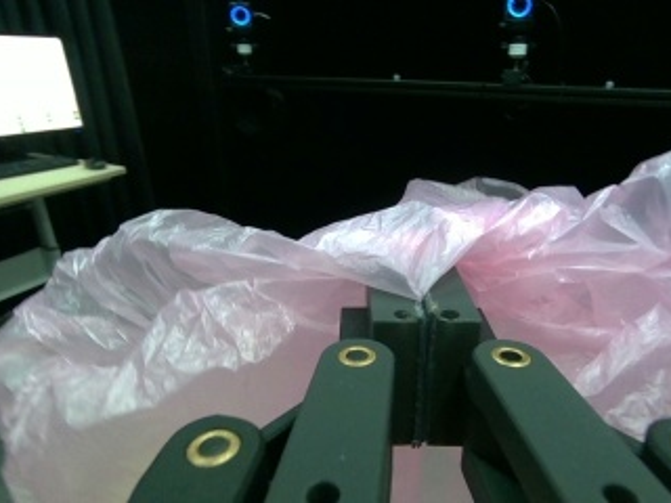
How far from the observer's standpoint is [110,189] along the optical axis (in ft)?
8.342

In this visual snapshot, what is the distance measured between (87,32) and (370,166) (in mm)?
1517

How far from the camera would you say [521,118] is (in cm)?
126.3

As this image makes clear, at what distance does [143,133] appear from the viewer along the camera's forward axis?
5.117 feet

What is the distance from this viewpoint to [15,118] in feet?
6.415

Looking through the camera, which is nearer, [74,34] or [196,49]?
[196,49]

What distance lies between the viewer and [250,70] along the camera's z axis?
170.1cm

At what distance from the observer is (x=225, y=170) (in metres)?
1.746

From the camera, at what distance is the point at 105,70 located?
7.253 ft

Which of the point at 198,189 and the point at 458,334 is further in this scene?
the point at 198,189

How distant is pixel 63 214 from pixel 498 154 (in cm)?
212.1

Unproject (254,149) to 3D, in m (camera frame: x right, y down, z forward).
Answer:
(-0.308, -0.392, 1.781)

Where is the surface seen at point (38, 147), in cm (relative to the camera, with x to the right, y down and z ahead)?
(-130.9, -46.0, 209.2)

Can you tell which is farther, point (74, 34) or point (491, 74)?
point (74, 34)

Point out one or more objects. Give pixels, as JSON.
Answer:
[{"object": "pink film", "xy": [235, 315]}]

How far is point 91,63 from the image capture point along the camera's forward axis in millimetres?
2158

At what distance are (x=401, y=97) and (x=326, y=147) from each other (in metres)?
0.328

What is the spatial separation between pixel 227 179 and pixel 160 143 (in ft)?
0.873
